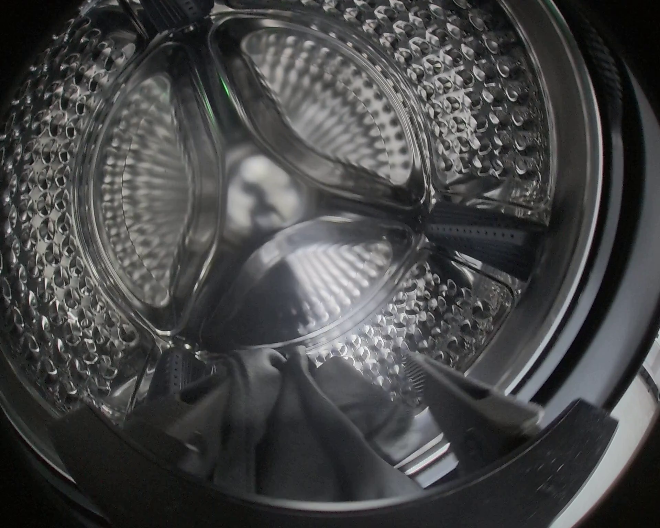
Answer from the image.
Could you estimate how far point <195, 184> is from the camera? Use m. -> 0.143 m.
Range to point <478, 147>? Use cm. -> 15.6 cm.
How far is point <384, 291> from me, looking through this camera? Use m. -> 0.309 m.
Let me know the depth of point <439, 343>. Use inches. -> 7.8 in.
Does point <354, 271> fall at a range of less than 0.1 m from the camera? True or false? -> False.
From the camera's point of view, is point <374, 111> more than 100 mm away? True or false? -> True.
